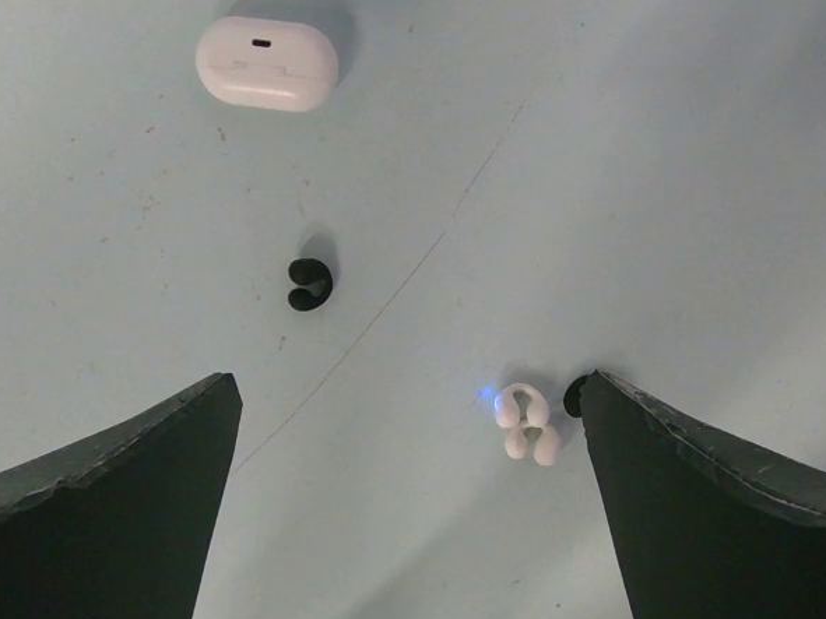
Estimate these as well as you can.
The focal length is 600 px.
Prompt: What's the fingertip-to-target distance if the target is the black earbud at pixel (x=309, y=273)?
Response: 6.5 inches.

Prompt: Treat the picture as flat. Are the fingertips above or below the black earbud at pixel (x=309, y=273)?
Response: Below.

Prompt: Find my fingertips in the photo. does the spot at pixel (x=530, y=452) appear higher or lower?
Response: Lower.

